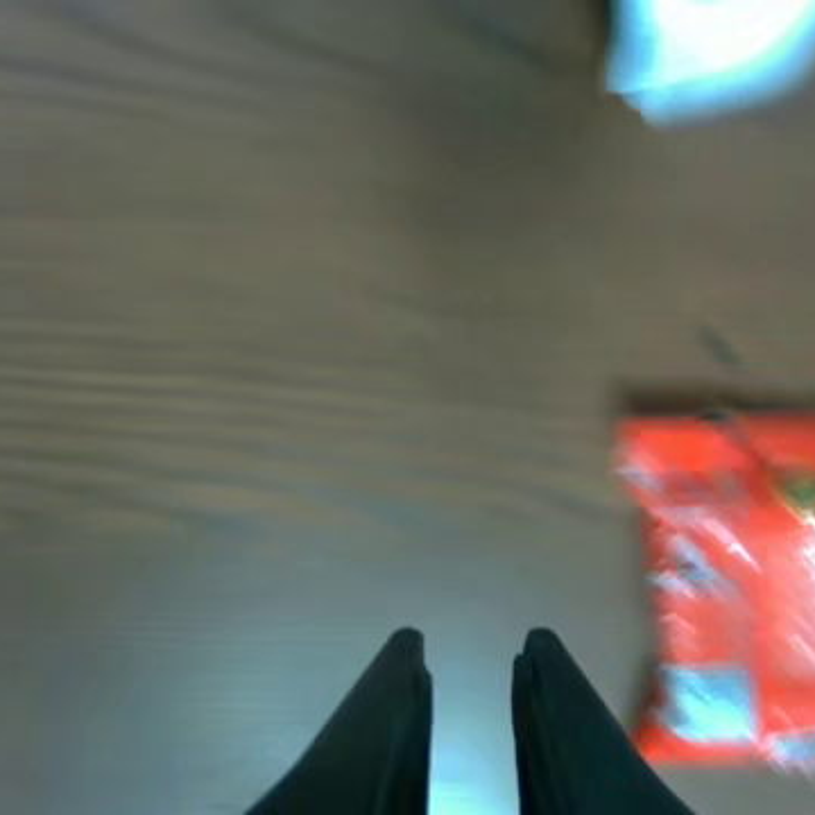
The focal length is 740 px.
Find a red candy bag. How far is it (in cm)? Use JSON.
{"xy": [755, 487], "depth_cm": 33.5}
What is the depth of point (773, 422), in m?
0.353
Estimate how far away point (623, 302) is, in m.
0.354
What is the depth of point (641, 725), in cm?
34.0
